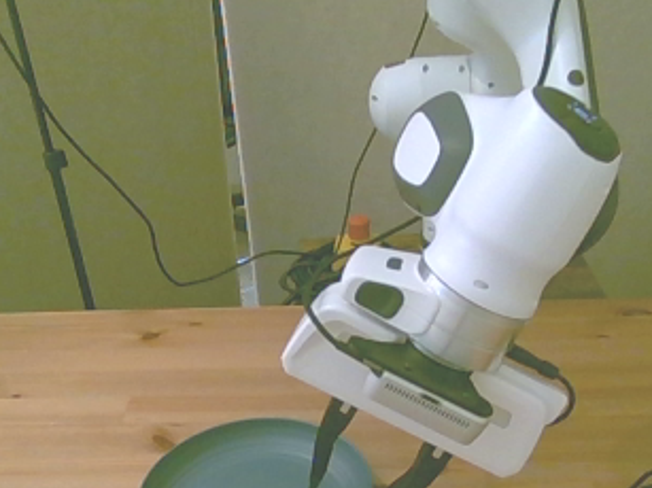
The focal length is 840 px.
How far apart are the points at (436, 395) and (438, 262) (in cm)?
10.4
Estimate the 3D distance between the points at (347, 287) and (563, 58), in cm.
27.9
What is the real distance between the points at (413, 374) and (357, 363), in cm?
4.1
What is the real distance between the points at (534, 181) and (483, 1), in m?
0.262
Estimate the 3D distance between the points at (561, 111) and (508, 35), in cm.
23.1
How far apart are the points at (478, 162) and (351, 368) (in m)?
0.169
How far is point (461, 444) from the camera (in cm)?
61.9
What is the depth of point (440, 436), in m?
0.619
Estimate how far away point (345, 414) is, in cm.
63.0
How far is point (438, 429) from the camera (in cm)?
61.6
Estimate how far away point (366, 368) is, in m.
0.602
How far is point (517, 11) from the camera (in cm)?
67.9
